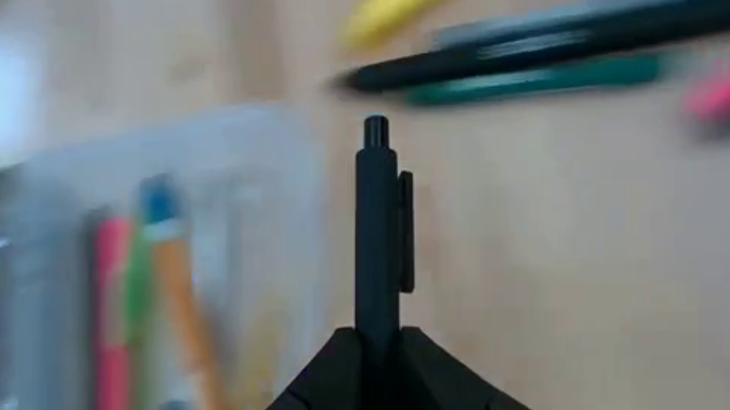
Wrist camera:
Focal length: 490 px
How far is the slim black pen @ (378,219) from the end of the gripper fingers (millimetres)?
30
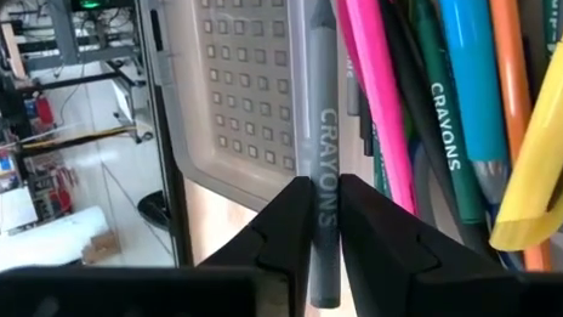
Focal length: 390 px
How far is the yellow highlighter @ (561,86) from the end of the gripper fingers (millimetres)?
67
